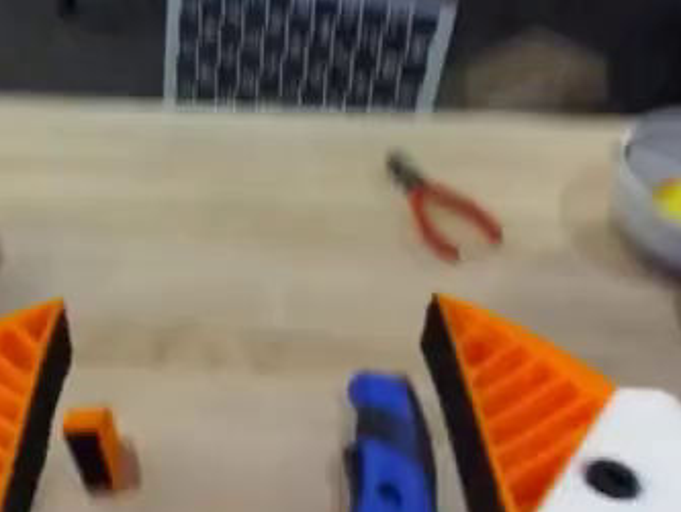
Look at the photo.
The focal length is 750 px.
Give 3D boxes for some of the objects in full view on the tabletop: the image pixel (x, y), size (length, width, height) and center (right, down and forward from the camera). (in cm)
- orange and black block: [91, 435], [2.6, 1.4, 8.6], [-14.0, 11.8, 42.0] cm

